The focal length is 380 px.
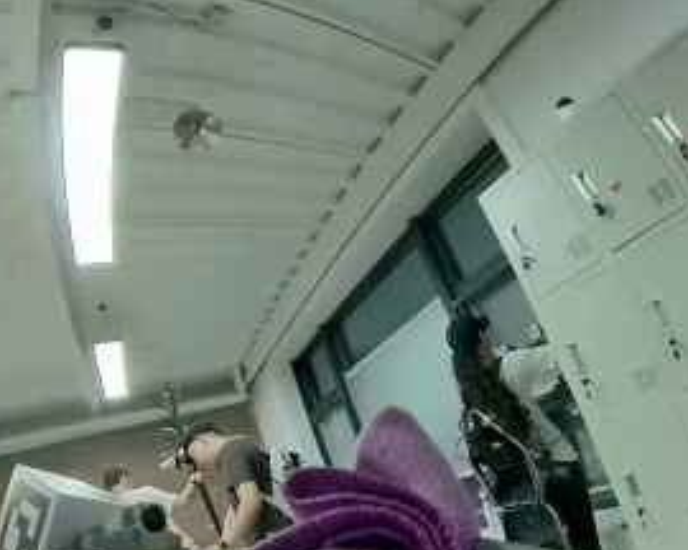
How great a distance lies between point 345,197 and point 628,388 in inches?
92.93

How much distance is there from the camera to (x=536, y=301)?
1173 millimetres

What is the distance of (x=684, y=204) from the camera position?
788 mm

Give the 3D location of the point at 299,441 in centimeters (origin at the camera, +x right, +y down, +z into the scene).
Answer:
(-57.2, 186.6, 420.7)

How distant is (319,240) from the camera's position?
3.24m

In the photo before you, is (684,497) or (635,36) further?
(635,36)

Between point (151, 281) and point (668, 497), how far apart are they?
3.39 metres

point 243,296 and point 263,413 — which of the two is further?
point 263,413

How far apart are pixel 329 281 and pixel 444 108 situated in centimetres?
171.0

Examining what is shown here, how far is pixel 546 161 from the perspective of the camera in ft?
3.80

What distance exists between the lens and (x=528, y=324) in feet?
6.76

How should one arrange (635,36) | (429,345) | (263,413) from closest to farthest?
(635,36) < (429,345) < (263,413)

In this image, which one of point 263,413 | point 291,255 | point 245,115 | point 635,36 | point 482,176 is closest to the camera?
point 635,36

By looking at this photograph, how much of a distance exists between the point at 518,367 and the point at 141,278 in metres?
2.74

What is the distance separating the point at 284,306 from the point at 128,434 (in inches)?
100.21

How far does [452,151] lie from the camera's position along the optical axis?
2335mm

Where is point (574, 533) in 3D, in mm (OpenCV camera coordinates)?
(861, 1000, 1089)

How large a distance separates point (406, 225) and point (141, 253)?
1.90 m

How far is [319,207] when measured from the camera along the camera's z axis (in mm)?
2974

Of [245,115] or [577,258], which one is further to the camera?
[245,115]

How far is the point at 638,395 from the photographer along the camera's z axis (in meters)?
0.86

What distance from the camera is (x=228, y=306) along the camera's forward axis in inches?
147.67

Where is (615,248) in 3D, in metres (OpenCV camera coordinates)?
(0.775, -0.110, 0.951)
